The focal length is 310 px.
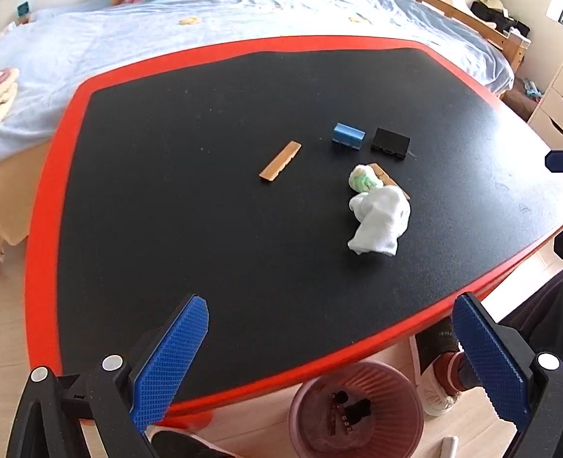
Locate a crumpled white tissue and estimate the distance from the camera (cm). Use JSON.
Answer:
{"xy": [379, 221], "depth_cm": 21.1}

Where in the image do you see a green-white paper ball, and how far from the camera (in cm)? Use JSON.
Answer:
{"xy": [364, 179], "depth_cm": 26.6}

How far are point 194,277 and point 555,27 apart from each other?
7.915ft

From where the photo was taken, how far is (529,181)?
0.301 m

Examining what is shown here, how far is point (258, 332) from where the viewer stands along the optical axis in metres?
0.204

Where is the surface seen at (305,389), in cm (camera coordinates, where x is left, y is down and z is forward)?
(-2.9, 24.0, 41.0)

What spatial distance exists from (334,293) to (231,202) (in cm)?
11.9

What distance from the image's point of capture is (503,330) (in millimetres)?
72

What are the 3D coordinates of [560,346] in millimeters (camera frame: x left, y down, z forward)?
(-288, 135, 203)

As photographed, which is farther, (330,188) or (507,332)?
(330,188)

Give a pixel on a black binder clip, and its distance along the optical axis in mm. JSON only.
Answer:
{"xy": [391, 142], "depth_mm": 307}

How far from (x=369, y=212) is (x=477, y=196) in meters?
0.162

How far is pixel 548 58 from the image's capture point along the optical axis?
1.193 m

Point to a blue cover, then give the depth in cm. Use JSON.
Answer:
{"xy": [228, 18], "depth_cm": 71.8}

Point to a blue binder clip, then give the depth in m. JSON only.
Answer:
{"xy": [349, 135], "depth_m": 0.297}

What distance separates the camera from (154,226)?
251 millimetres

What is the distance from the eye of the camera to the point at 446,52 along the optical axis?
25.73 inches

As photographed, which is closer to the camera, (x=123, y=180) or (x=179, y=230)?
(x=179, y=230)

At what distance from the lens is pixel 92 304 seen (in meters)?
0.208

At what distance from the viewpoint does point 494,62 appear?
0.685 meters

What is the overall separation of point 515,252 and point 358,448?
492 millimetres

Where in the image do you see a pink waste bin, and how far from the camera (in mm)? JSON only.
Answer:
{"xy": [356, 424], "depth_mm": 523}

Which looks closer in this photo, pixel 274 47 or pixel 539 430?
pixel 539 430
